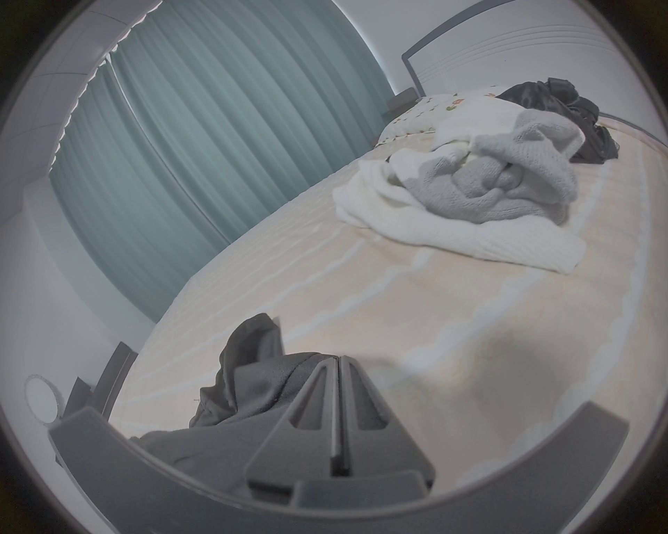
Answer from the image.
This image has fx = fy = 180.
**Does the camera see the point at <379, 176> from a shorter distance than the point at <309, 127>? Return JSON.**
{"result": true}

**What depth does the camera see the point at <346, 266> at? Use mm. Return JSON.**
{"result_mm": 212}

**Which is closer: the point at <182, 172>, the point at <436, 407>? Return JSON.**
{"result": "point at <436, 407>"}

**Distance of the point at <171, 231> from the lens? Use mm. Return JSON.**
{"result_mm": 1214}

